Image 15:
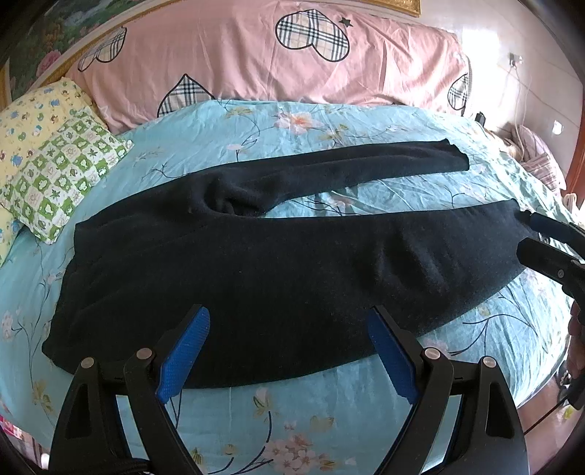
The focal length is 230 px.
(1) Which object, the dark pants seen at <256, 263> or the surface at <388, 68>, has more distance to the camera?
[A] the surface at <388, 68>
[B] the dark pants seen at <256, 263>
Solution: A
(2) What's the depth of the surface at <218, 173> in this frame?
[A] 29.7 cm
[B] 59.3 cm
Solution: A
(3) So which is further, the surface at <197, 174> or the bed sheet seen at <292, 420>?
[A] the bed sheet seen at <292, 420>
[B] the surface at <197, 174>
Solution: B
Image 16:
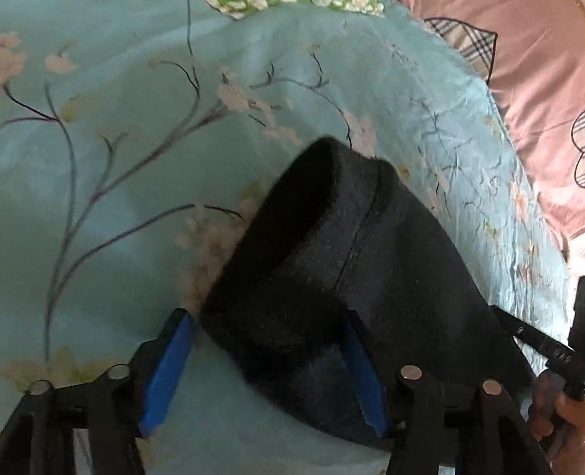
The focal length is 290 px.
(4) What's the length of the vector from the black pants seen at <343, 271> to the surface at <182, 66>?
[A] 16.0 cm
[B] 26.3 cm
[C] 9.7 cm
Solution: A
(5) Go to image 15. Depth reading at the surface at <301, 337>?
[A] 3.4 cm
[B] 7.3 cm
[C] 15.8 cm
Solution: C
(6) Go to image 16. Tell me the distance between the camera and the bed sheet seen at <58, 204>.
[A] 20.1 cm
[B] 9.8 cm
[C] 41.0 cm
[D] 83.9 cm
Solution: B
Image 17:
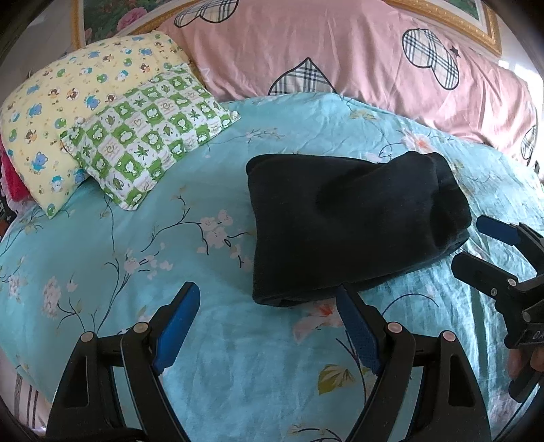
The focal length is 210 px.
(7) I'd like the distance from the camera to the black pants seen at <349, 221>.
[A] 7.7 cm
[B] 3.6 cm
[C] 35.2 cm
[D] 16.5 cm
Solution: D
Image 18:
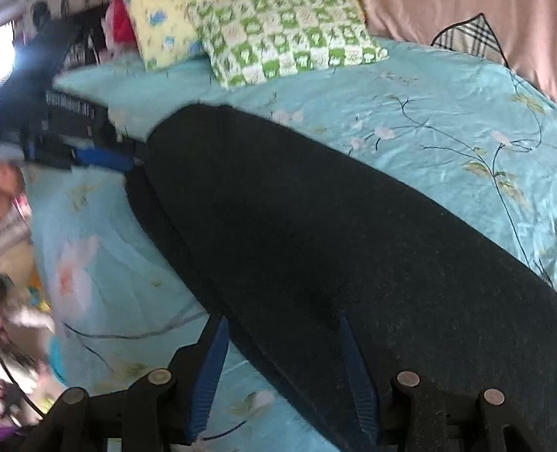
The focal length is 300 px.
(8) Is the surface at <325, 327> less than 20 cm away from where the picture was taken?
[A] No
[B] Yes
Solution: B
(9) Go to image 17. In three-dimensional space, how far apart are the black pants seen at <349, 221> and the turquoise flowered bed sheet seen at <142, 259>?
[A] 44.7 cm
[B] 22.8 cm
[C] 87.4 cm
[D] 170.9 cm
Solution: B
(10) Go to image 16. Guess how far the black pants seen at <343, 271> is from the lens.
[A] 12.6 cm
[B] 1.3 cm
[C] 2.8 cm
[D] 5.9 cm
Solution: A
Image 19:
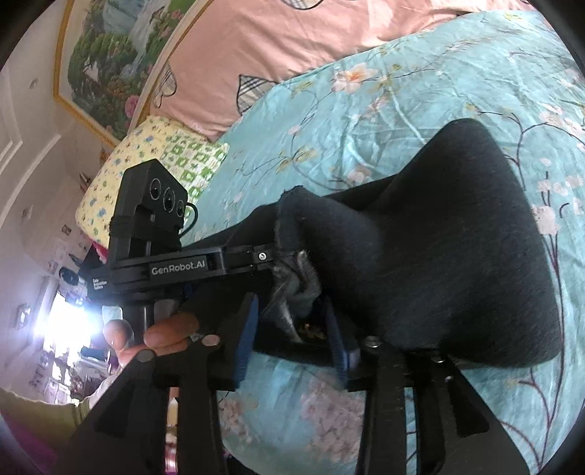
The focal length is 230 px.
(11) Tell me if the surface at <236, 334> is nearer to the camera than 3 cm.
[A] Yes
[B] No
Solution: B
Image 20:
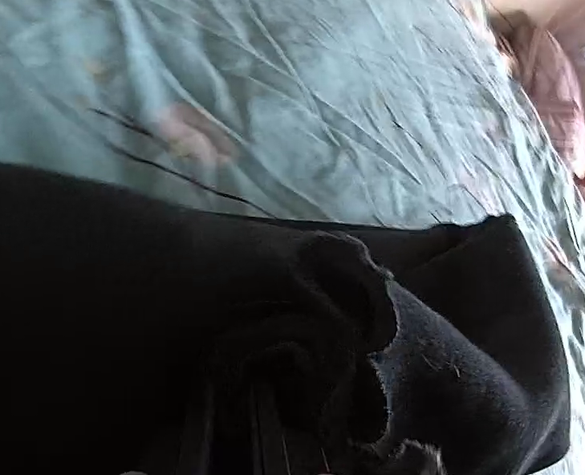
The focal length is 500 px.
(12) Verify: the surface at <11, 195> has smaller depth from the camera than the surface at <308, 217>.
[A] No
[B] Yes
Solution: B
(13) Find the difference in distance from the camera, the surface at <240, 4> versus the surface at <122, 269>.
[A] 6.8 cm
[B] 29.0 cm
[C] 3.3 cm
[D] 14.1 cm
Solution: D
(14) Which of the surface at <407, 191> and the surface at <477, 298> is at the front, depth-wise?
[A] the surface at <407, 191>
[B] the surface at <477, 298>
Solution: B
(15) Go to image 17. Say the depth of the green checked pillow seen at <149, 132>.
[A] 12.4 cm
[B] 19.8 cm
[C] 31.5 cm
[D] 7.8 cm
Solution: C
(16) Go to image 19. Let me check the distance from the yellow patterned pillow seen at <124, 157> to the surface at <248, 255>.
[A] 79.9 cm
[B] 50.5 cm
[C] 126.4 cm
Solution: A
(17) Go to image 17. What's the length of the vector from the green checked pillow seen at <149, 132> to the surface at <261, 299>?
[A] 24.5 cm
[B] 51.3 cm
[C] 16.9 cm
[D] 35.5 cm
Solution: D
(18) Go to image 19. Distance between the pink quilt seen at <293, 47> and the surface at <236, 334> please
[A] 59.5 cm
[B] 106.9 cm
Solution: A
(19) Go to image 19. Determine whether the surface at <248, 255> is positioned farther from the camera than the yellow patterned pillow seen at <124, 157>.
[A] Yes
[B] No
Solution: B
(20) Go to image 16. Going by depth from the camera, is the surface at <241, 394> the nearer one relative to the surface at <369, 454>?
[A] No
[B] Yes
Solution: B
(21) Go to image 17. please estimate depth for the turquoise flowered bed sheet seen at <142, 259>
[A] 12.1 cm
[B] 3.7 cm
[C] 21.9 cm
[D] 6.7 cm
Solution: C
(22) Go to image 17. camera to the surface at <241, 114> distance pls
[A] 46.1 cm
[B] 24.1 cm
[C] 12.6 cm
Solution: A
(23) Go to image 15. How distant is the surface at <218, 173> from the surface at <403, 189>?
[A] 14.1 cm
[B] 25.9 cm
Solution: B
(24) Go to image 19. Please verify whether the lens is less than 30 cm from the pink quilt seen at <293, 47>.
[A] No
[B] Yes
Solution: A
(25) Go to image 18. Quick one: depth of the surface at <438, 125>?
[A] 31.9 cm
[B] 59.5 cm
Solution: A
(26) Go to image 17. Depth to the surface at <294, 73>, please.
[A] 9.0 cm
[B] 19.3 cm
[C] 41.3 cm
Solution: C
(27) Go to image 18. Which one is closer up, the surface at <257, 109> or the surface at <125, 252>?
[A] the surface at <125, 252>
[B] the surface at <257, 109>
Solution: A
